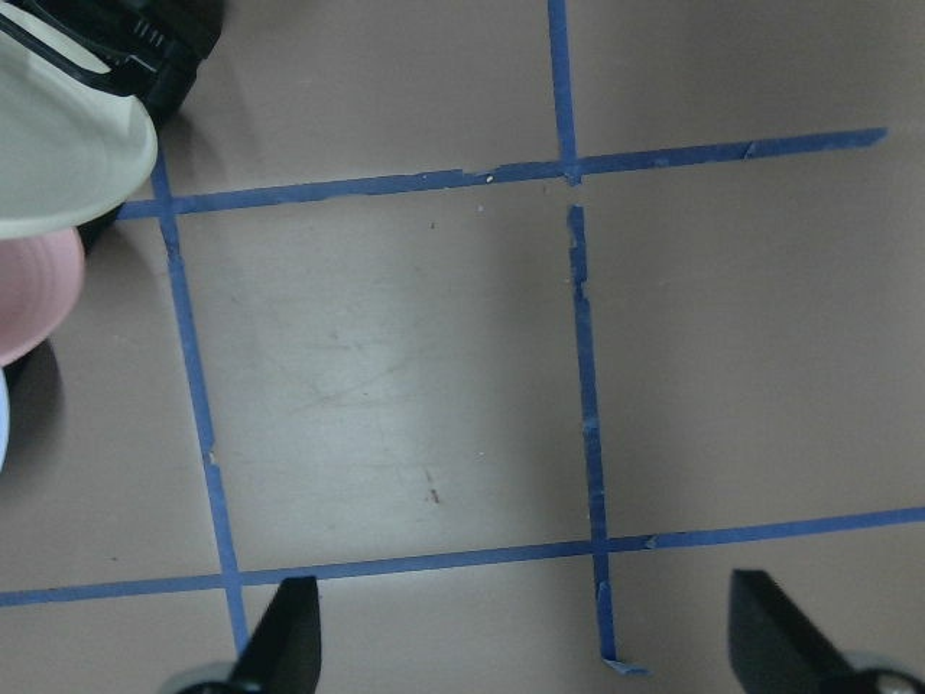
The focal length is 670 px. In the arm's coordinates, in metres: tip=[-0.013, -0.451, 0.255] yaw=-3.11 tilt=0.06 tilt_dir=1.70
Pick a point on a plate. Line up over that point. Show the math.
Plate: at (78, 145)
Where the gripper would land: (483, 373)
Error right in the image ~ -0.208 m
Error up in the image ~ 0.133 m
Image right, in the arm's axes = (cos(yaw), sin(yaw)) = (cos(-3.11), sin(-3.11)) = (-1.000, -0.032)
Image up, in the arm's axes = (-sin(yaw), cos(yaw)) = (0.032, -1.000)
Move = error right * image right + error up * image up = -0.208 * (-1.000, -0.032) + 0.133 * (0.032, -1.000) = (0.212, -0.126) m
Goal = tip + move = (-0.013, -0.451) + (0.212, -0.126) = (0.199, -0.577) m
Length of the move = sqrt(0.212**2 + (-0.126)**2) = 0.247 m
Already lined up (within 0.02 m)? 0.247 >= 0.02, so no
